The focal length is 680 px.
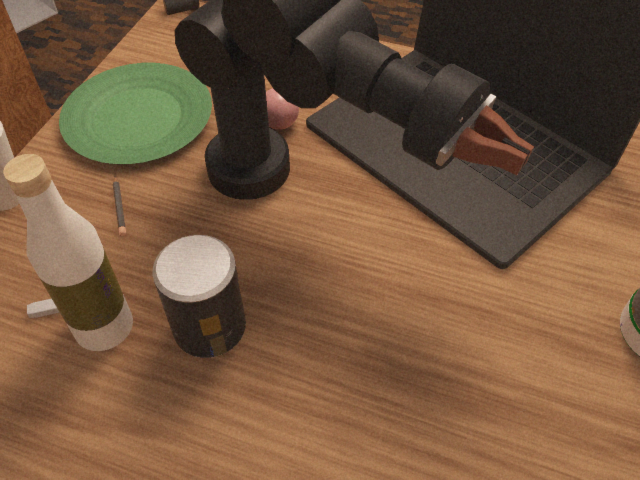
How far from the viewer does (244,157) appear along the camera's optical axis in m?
0.767

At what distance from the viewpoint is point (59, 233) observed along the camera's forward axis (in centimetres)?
55.2

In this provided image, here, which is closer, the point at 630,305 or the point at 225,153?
the point at 630,305

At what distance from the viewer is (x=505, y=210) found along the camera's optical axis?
76.9 centimetres

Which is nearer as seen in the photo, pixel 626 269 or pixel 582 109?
pixel 626 269

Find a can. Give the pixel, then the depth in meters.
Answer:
[200, 295], 0.586 meters

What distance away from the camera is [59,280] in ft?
1.897

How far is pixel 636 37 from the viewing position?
2.341ft

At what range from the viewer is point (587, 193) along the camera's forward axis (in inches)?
31.16

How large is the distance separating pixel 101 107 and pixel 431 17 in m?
0.455

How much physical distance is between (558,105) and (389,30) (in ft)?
4.991

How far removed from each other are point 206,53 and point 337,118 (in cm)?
25.6

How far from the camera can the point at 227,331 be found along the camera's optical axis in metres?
0.644

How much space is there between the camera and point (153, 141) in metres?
0.854

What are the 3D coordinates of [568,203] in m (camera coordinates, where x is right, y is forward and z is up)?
(0.285, 0.775, 0.042)

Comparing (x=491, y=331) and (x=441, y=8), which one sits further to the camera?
(x=441, y=8)

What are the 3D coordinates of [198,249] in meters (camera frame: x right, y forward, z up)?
(-0.111, 0.615, -0.009)

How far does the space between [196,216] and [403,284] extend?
0.824 ft

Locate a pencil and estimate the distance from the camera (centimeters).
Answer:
(119, 207), 78.3 centimeters
